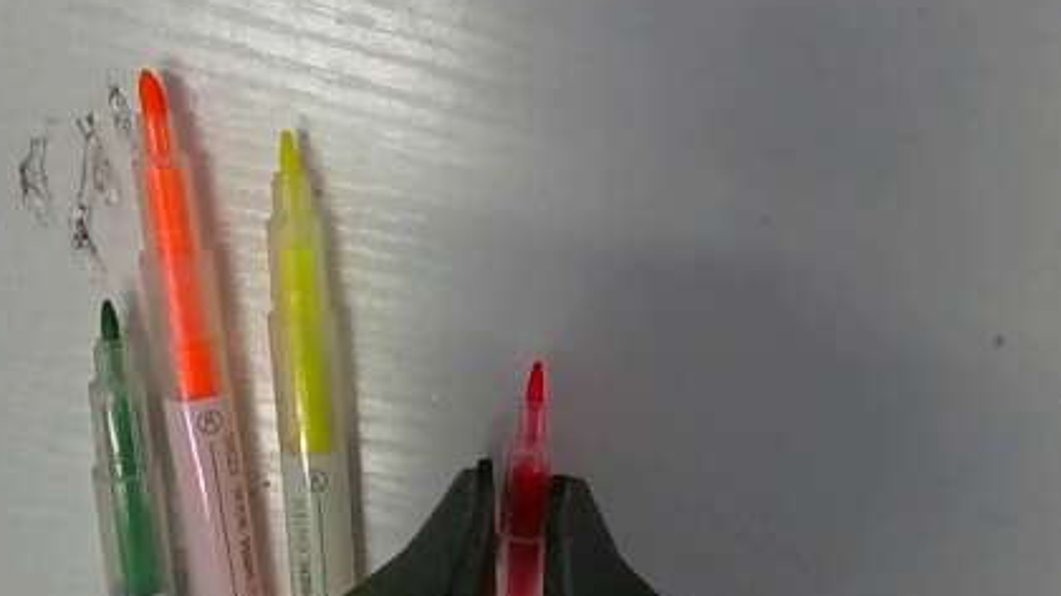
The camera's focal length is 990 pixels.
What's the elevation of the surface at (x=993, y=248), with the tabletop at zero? 0 mm
